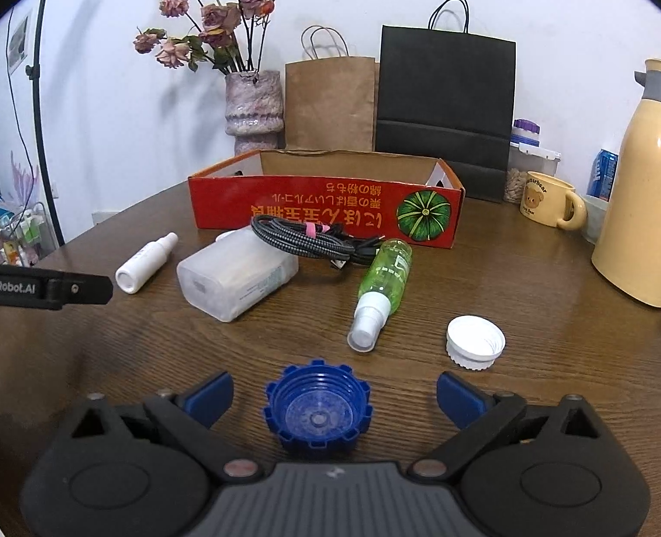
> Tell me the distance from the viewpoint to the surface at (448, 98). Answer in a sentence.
Looking through the camera, the surface at (448, 98) is about 49.6 centimetres away.
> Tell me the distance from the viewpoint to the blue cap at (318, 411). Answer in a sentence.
Looking through the camera, the blue cap at (318, 411) is about 13.0 centimetres away.
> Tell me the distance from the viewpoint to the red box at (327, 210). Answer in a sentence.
Looking through the camera, the red box at (327, 210) is about 35.5 centimetres away.
